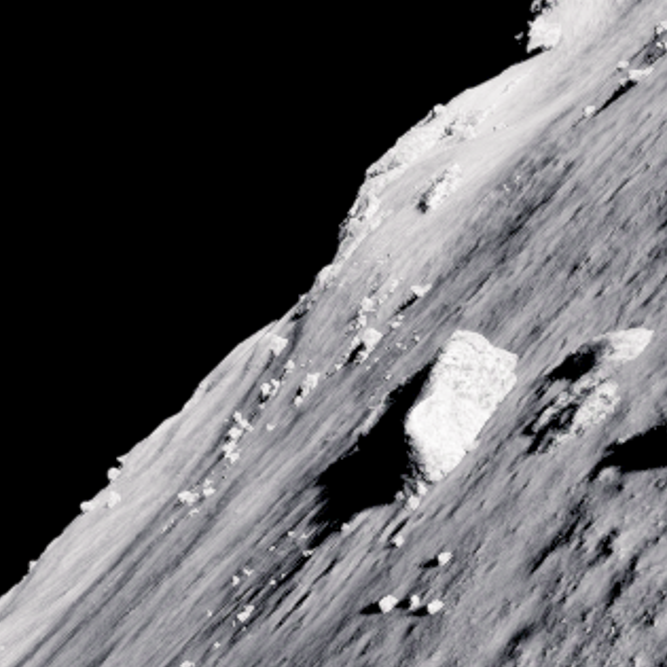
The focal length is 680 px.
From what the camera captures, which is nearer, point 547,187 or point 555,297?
point 555,297

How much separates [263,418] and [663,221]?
5784 cm

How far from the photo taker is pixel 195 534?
44.3m

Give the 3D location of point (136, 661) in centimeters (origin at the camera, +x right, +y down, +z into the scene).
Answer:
(-809, 1346, 2518)

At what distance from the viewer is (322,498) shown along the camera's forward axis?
2610cm

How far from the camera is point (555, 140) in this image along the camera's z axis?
72.9 meters

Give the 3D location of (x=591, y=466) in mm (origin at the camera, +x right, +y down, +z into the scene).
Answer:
(4392, 2397, 12063)

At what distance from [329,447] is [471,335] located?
16880 mm

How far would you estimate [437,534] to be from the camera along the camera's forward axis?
46.9ft

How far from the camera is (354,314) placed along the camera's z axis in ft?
264

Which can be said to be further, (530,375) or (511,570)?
(530,375)

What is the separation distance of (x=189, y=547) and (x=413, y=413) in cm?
2924

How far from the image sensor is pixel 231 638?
1862cm

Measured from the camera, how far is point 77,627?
50.4 meters

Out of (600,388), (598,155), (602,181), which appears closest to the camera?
(600,388)

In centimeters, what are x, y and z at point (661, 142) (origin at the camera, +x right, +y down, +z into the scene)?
(1400, -779, 3365)

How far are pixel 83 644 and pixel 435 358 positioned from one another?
33680 millimetres

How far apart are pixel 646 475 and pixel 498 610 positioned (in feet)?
9.89

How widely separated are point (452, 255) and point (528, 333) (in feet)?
134

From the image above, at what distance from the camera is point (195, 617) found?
24.3m

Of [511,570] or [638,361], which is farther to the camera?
[638,361]

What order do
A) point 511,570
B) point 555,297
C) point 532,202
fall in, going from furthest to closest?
point 532,202 → point 555,297 → point 511,570

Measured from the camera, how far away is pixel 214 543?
36.1 meters
